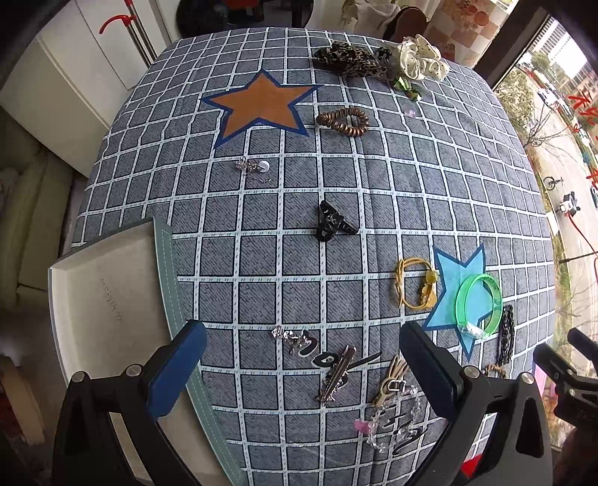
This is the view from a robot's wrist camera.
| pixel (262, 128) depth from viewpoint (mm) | 242 |
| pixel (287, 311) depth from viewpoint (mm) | 206 |
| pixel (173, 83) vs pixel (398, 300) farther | pixel (173, 83) |
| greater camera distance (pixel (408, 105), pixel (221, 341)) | pixel (408, 105) |
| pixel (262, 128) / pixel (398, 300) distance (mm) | 243 |
